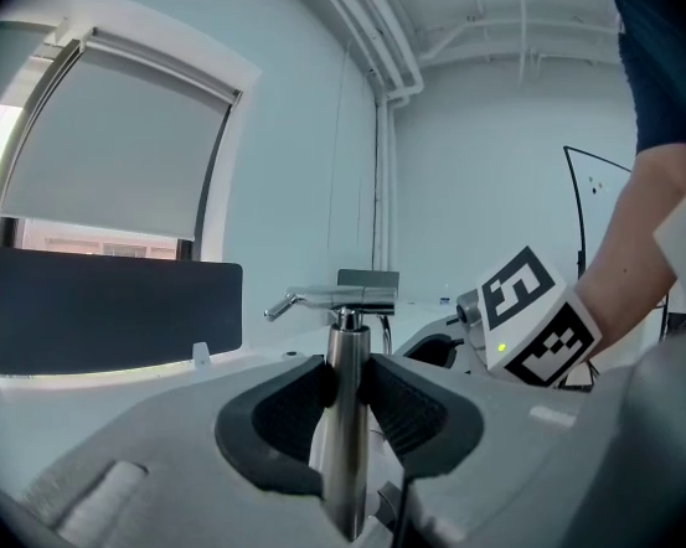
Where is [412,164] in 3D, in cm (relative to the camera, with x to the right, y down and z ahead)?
(63.1, -100.8, 149.2)

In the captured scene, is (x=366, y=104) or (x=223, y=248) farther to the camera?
(x=366, y=104)

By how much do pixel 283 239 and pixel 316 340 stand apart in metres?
0.395

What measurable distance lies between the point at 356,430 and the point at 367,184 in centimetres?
140.0

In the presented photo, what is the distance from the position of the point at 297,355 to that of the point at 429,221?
55.81 inches

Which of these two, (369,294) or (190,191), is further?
(190,191)

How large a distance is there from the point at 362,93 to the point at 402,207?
105.3 cm

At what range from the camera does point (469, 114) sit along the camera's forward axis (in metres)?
1.192

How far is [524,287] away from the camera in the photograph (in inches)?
3.61

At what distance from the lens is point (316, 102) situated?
0.762 m

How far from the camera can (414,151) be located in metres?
1.478

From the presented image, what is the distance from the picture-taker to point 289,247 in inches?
28.22

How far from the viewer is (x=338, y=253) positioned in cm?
99.2

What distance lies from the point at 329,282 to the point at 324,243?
19.4cm

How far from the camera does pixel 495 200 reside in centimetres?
115.3

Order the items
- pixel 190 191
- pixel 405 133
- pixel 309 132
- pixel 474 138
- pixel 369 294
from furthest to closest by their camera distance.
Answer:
pixel 405 133 > pixel 474 138 > pixel 309 132 > pixel 190 191 > pixel 369 294

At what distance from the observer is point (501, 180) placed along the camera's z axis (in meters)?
1.114

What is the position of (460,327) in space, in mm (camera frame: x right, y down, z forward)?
(115, 54, 162)

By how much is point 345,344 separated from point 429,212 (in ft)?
5.272

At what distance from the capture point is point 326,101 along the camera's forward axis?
2.707 ft

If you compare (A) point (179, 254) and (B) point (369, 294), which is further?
(A) point (179, 254)

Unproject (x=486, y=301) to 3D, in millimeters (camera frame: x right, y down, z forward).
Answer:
(109, 22, 120)

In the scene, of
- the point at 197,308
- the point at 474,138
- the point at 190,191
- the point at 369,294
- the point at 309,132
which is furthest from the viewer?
the point at 474,138
